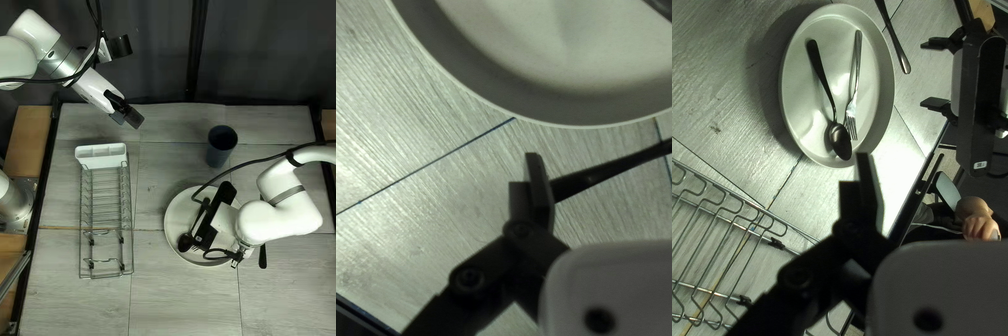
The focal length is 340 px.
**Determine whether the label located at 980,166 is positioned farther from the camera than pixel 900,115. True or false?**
false

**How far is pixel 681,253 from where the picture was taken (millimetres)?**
about 409 mm

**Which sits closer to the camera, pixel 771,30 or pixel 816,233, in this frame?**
pixel 771,30

